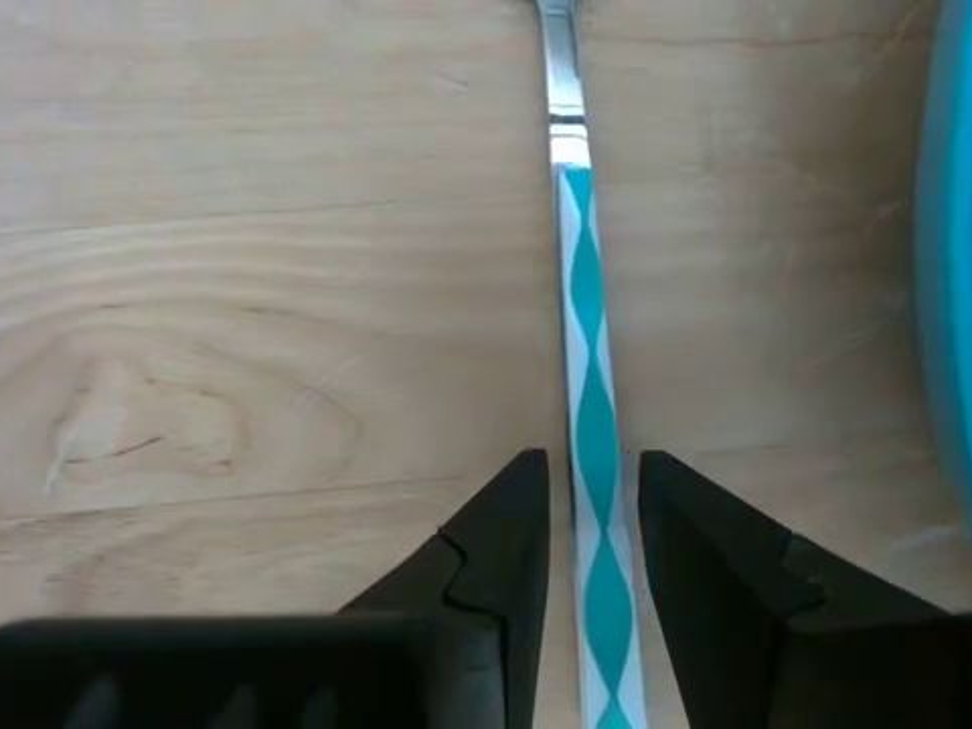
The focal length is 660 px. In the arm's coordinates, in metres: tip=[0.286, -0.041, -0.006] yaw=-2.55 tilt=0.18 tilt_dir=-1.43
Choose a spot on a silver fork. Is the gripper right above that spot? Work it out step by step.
Silver fork: pixel (606, 586)
Spot straight below the gripper: (598, 484)
Gap right in the picture ≈ 0.001 m
Gap up in the picture ≈ -0.018 m
Picture right, in the arm's axes = (cos(yaw), sin(yaw)) = (cos(-2.55), sin(-2.55)) = (-0.830, -0.558)
Picture up, in the arm's axes = (-sin(yaw), cos(yaw)) = (0.558, -0.830)
Move = gap right * picture right + gap up * picture up = 0.001 * (-0.830, -0.558) + (-0.018) * (0.558, -0.830) = (-0.011, 0.014) m
Goal = tip + move = (0.286, -0.041) + (-0.011, 0.014) = (0.275, -0.027) m
Length of the move = sqrt((-0.011)^2 + 0.014^2) = 0.018 m
Lined up (within 0.02 m)? 0.018 < 0.02, so yes
